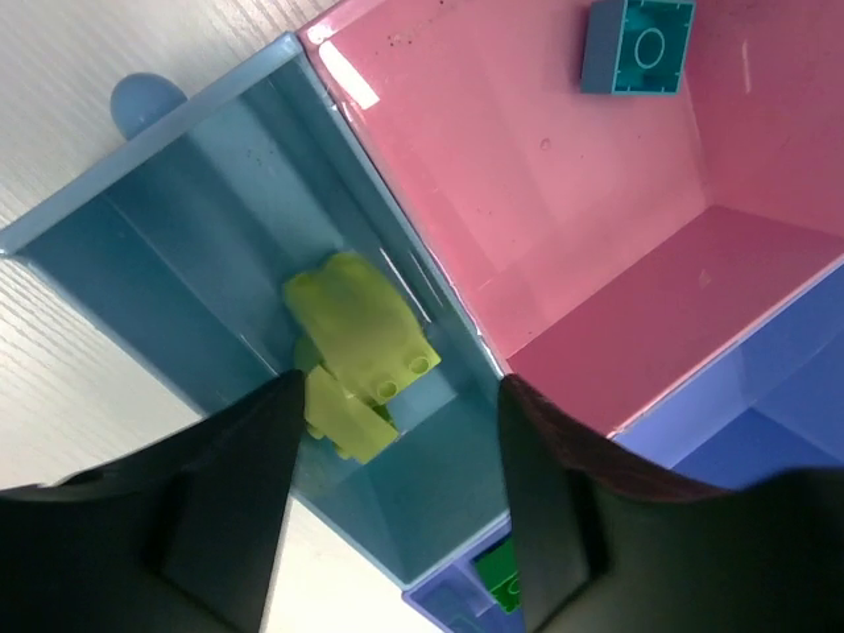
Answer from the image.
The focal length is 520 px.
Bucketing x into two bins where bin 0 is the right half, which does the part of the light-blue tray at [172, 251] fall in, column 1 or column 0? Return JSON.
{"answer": "column 1"}

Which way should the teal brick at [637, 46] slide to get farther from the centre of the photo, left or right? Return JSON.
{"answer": "right"}

